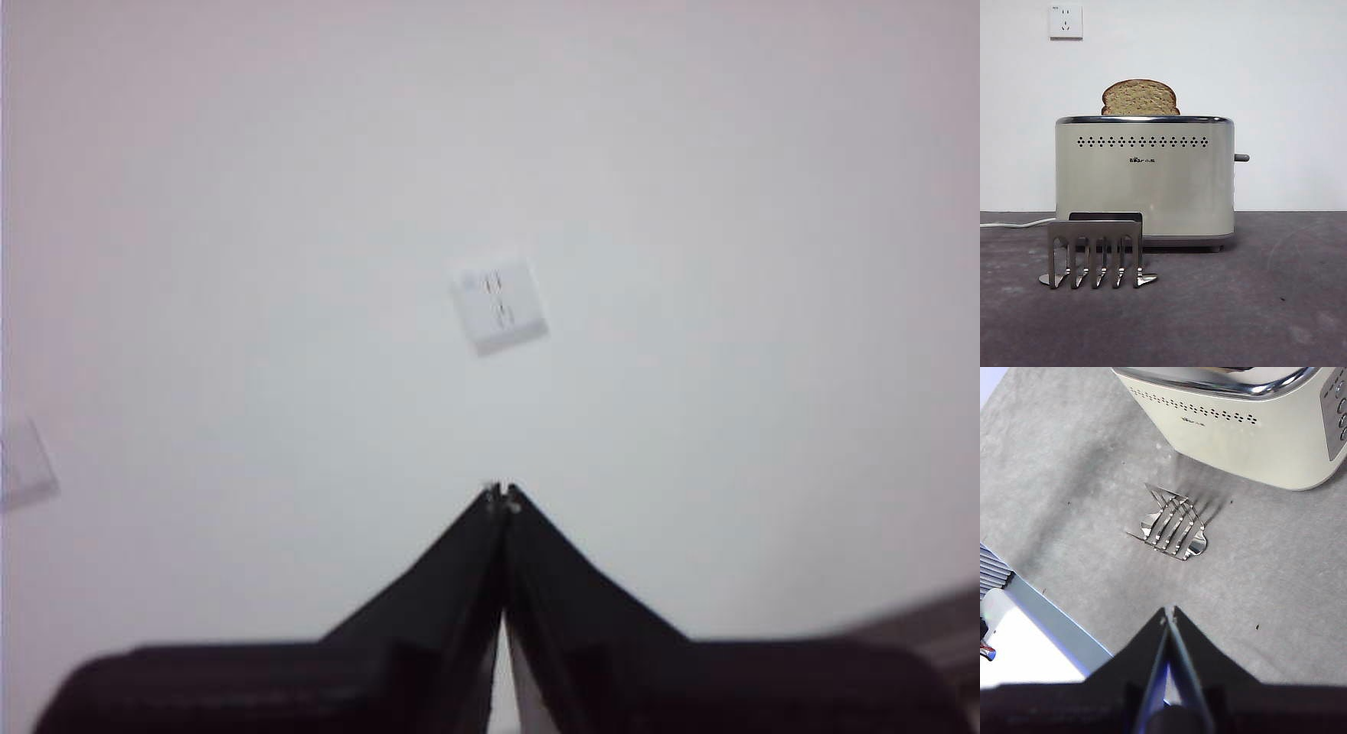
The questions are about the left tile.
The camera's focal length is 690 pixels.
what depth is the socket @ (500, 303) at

Approximately 73.9 centimetres.

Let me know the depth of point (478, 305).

The camera is 73.8 centimetres from point (478, 305).

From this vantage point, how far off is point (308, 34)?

70.1 centimetres, roughly.

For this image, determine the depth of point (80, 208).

Looks like 69.5 centimetres.

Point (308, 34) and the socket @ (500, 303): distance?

Close to 33.0 centimetres.

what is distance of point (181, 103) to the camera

Roughly 69.6 centimetres.

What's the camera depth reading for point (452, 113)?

Roughly 72.2 centimetres.

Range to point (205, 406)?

72.2 centimetres or so.

